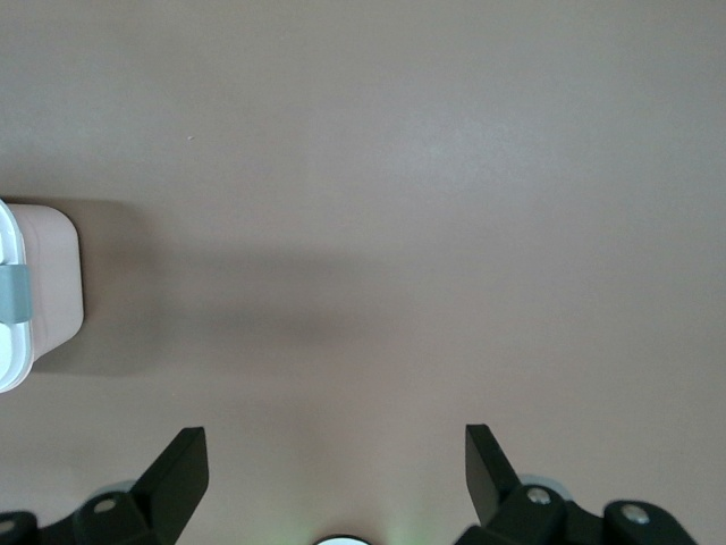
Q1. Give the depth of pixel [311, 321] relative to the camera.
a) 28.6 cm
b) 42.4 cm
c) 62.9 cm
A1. c)

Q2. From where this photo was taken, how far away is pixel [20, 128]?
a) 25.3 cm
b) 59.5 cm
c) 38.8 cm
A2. b)

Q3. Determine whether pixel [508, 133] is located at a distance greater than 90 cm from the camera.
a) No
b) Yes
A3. a)

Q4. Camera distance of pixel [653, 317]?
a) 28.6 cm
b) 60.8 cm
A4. b)

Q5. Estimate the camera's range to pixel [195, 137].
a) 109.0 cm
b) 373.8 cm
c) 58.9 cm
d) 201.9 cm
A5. c)

